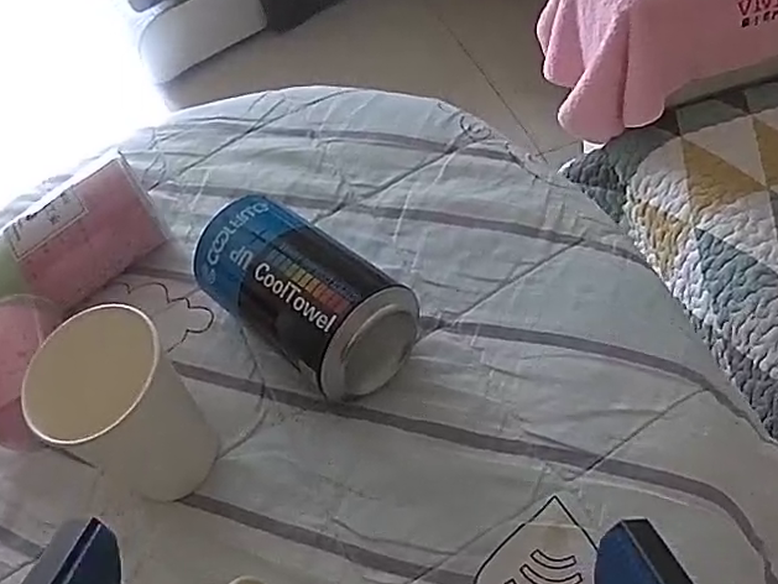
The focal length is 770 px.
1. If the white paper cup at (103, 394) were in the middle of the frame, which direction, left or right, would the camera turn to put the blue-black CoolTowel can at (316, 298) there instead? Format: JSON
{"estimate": "right"}
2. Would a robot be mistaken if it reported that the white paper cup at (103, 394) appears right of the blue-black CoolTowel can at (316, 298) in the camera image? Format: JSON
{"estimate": "yes"}
